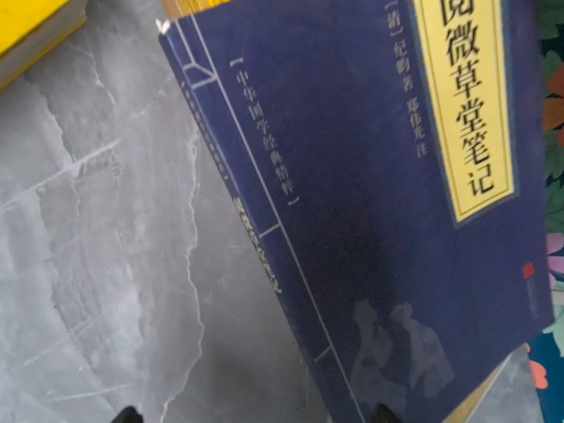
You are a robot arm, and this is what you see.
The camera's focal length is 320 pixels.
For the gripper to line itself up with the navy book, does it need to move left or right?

right

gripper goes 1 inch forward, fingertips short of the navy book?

yes

